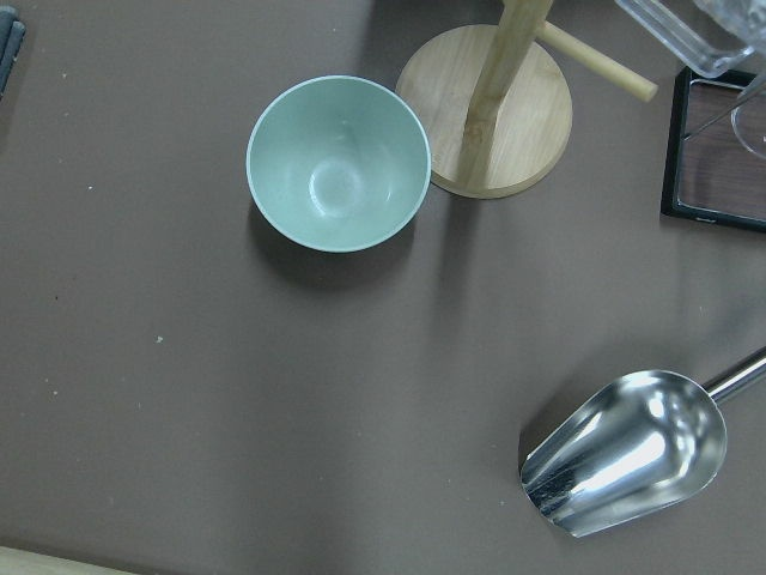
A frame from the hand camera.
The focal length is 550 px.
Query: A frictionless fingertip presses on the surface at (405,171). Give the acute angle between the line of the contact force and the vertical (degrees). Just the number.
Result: 55
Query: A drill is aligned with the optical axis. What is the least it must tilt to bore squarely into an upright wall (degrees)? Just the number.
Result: 82
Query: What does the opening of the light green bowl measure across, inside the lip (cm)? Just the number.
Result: 13
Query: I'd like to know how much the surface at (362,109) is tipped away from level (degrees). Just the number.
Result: 56
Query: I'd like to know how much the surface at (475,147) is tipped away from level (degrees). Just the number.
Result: 3
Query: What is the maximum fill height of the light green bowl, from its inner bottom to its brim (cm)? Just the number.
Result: 5
